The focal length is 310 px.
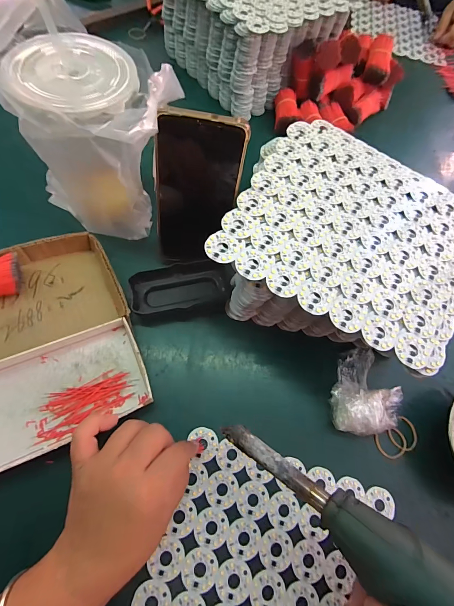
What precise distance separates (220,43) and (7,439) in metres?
0.563

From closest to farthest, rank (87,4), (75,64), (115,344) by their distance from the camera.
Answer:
(75,64), (115,344), (87,4)

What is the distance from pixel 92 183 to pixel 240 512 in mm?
340

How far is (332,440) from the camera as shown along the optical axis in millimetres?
317

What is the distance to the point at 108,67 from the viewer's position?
27.1cm

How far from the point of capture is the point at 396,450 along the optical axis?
0.321 meters

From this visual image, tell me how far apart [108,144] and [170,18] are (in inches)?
15.40

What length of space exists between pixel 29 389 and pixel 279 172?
1.087ft

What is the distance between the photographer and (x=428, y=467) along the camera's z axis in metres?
0.321

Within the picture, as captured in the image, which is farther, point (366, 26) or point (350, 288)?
point (366, 26)

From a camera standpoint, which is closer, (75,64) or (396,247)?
(75,64)

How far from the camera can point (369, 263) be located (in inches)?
11.40

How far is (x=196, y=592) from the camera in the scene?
10.18 inches

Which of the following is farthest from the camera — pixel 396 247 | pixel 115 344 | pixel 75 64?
pixel 115 344

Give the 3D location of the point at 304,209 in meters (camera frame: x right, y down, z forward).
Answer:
(0.078, -0.094, 0.306)

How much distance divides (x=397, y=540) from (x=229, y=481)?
0.156 m

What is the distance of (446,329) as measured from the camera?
0.908ft

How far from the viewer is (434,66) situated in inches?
24.91

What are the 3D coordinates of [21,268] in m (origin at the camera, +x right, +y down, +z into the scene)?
(-0.227, -0.039, 0.349)

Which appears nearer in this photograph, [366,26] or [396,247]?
[396,247]

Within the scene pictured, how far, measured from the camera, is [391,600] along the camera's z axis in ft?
0.549

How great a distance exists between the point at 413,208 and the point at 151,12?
59.5 centimetres

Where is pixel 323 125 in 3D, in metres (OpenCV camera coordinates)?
(0.117, -0.214, 0.366)
